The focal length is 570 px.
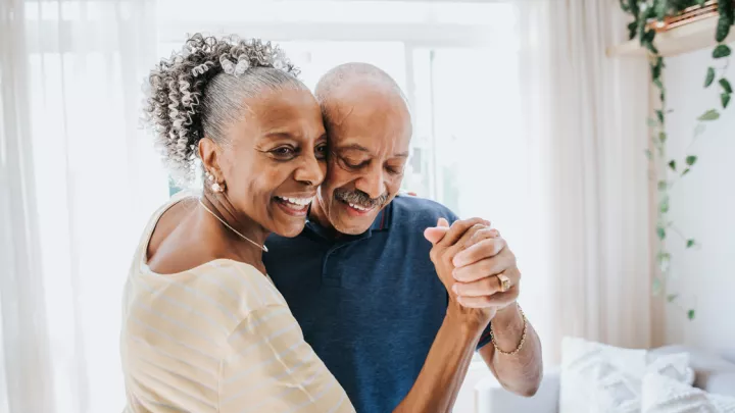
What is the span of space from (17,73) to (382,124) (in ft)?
7.95

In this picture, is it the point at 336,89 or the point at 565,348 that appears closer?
the point at 336,89

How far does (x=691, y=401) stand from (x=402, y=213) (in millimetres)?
1661

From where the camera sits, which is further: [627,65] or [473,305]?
[627,65]

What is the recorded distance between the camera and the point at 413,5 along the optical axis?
3193 millimetres

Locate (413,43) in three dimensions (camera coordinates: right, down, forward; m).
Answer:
(0.26, -0.91, 3.17)

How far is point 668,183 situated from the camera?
127 inches

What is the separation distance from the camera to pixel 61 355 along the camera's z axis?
9.59 ft

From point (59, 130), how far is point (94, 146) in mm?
179

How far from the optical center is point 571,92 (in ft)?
10.5

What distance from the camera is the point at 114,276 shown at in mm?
2908

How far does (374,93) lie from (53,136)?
235 centimetres

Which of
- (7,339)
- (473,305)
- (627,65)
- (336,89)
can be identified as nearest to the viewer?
(473,305)

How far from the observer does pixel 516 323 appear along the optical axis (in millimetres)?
1201

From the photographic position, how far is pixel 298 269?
1.18m

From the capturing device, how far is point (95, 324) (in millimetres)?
2908

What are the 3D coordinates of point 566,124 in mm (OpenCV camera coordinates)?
(1126, -463, 3230)

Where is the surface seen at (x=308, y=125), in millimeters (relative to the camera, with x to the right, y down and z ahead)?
(-93, -128, 902)

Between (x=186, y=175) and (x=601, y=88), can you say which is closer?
(x=186, y=175)

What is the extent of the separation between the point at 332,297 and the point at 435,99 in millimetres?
2277

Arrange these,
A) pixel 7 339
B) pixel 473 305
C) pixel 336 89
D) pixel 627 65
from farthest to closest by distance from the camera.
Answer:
pixel 627 65 → pixel 7 339 → pixel 336 89 → pixel 473 305

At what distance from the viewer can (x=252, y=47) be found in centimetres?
95

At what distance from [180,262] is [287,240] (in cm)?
41
